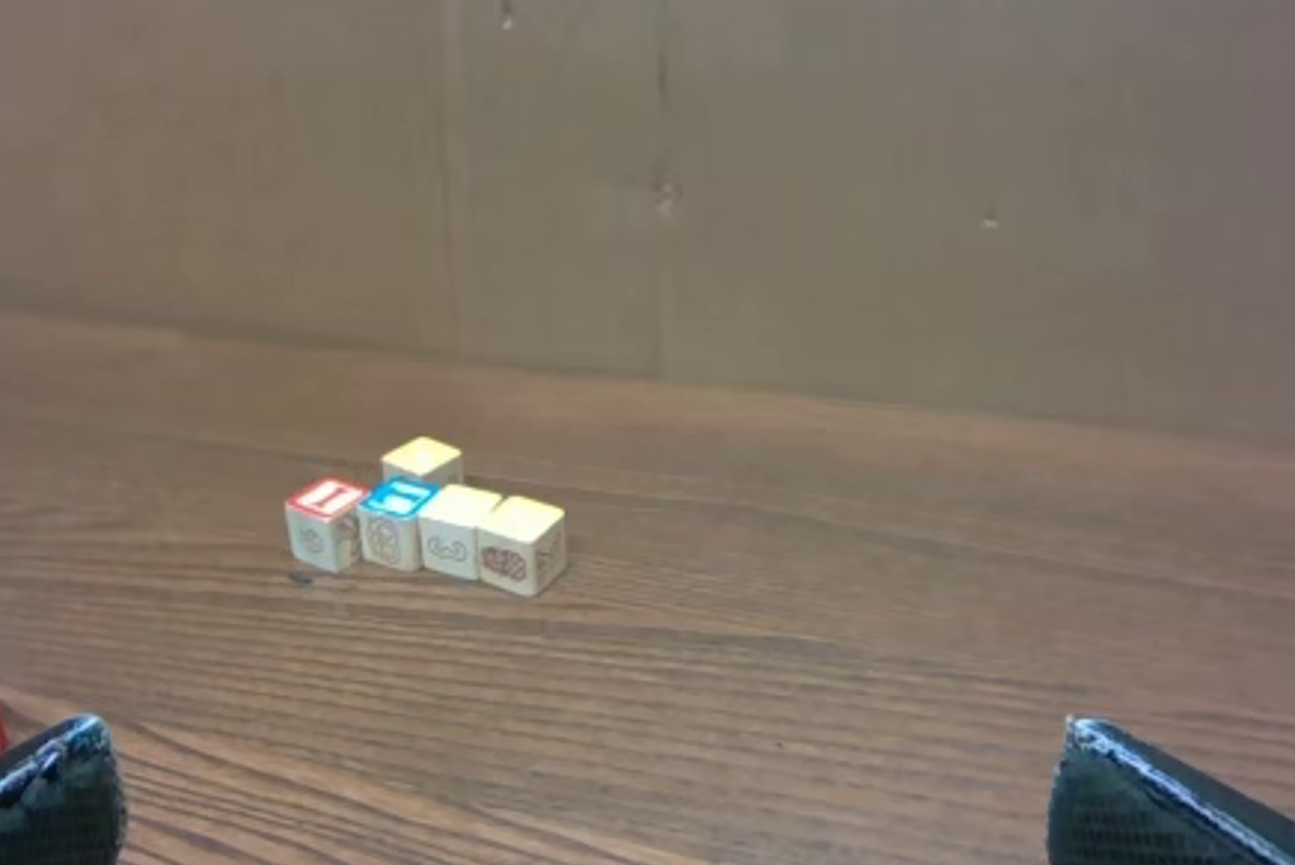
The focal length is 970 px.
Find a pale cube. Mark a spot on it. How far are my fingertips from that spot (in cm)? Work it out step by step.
Where the fingertips would meet: at (577, 772), depth ≈ 9.5 cm
Pale cube: at (524, 539), depth ≈ 41.9 cm
Forward = object depth − fingertip depth = 41.9 − 9.5 = 32.4 cm
Right of the fingertips ≈ -2.4 cm
Down from the fingertips ≈ 1.8 cm
Distance = √(forward² + right² + down²) = √(32.4² + (-2.4)² + 1.8²) = 32.5 cm
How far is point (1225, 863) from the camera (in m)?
0.070
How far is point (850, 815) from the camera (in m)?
0.318
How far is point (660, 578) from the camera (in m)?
0.442
